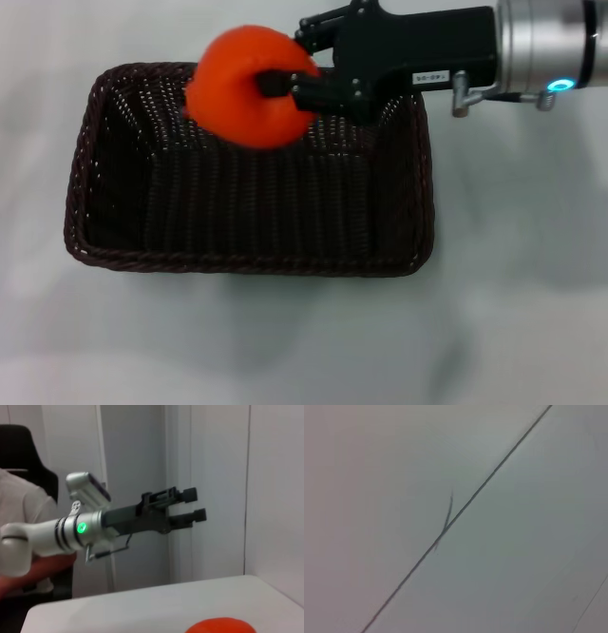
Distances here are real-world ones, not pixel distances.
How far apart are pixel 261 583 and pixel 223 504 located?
28.0cm

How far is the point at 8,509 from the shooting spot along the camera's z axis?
3.093 ft

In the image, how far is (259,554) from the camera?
0.781m

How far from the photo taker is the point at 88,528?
20.32 inches

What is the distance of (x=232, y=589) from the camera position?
29.15 inches

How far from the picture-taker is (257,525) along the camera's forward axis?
778 mm

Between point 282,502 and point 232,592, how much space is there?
0.243 meters

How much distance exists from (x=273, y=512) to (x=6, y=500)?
77.8 cm

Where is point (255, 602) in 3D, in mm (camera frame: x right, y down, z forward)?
(230, 187, 670)

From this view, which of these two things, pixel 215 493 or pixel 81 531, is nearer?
pixel 81 531

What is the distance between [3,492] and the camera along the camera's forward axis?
94.6cm

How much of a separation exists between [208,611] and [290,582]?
0.650ft

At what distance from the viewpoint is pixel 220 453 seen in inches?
36.49

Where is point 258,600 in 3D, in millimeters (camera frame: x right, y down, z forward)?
(240, 183, 681)

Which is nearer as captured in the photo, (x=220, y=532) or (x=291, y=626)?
(x=291, y=626)

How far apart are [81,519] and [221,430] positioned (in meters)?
0.574

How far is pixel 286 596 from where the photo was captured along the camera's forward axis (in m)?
0.690

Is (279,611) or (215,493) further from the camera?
(215,493)

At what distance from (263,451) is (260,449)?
1.3 centimetres

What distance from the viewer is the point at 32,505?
97.9cm

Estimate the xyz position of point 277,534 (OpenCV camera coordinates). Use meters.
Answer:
(0.294, 0.037, 0.705)
